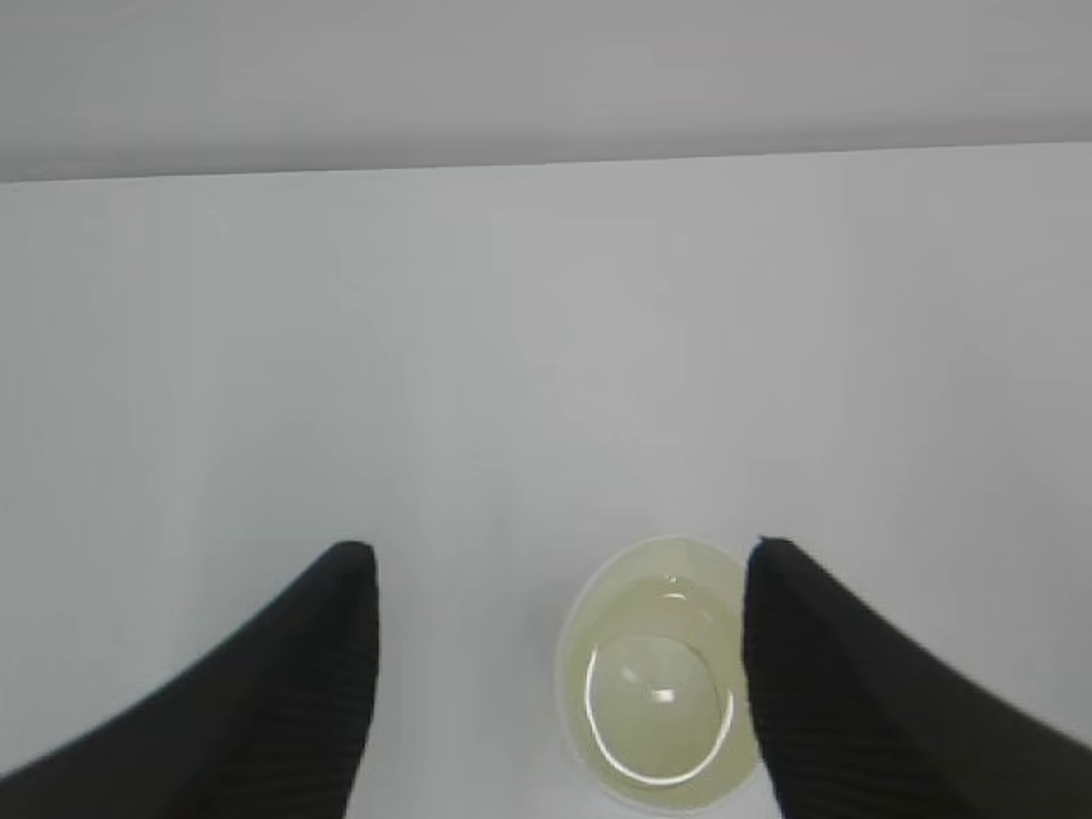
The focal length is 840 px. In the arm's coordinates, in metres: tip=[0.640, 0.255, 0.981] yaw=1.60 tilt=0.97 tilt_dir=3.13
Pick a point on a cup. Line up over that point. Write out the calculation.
Cup: pixel (662, 703)
Where the gripper would land: below the image
Offset right in the image: about 0.054 m
Offset up in the image: about 0.038 m
Image right, in the arm's axes = (cos(yaw), sin(yaw)) = (cos(1.60), sin(1.60)) = (-0.029, 1.000)
Image up, in the arm's axes = (-sin(yaw), cos(yaw)) = (-1.000, -0.029)
Move = offset right * image right + offset up * image up = 0.054 * (-0.029, 1.000) + 0.038 * (-1.000, -0.029) = (-0.040, 0.053) m
Target = tip + move = (0.640, 0.255) + (-0.040, 0.053) = (0.600, 0.308) m
Length of the move = sqrt((-0.040)^2 + 0.053^2) = 0.066 m
Already lined up (within 0.02 m)? 0.066 >= 0.02, so no
